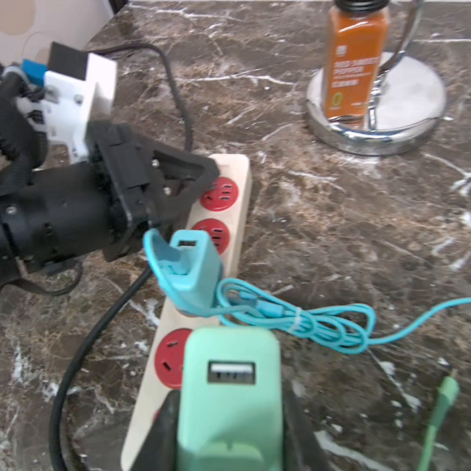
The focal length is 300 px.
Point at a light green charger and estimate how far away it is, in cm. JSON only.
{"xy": [229, 420], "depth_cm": 7.3}
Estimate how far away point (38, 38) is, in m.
0.519
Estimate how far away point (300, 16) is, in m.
0.473
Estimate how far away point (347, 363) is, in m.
0.214
